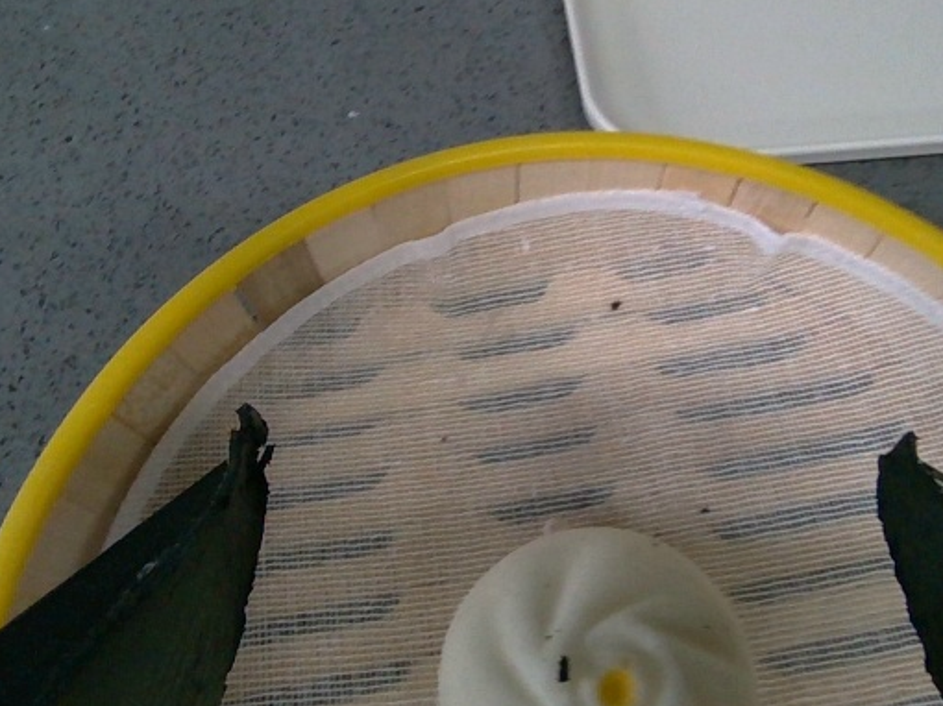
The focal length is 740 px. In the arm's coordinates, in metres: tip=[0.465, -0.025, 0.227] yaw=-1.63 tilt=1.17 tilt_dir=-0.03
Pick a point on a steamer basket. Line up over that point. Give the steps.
Steamer basket: at (672, 339)
Going straight down, the gripper lands at: (558, 558)
Offset right in the picture ≈ 0.030 m
Offset up in the picture ≈ 0.062 m
Picture right, in the arm's axes = (cos(yaw), sin(yaw)) = (cos(-1.63), sin(-1.63)) = (-0.059, -0.998)
Picture up, in the arm's axes = (-sin(yaw), cos(yaw)) = (0.998, -0.059)
Move = offset right · picture right + offset up · picture up = 0.030 · (-0.059, -0.998) + 0.062 · (0.998, -0.059) = (0.060, -0.034) m
New position = tip + move = (0.465, -0.025) + (0.060, -0.034) = (0.525, -0.059) m
Length of the move = √(0.060² + (-0.034)²) = 0.069 m
Lined up to begin with (within 0.02 m)? 0.069 ≥ 0.02, so no
